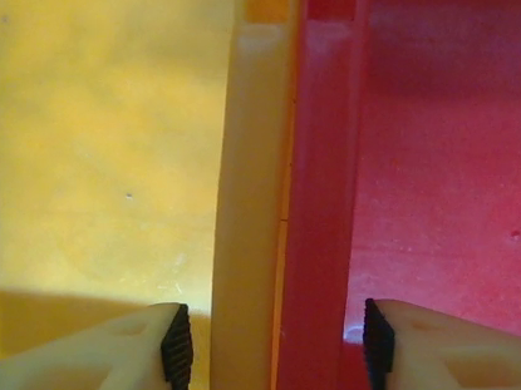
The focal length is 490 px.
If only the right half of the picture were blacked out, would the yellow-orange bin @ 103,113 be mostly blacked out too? No
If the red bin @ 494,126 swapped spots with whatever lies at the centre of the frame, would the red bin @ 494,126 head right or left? Left
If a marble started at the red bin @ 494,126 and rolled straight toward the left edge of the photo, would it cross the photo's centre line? Yes
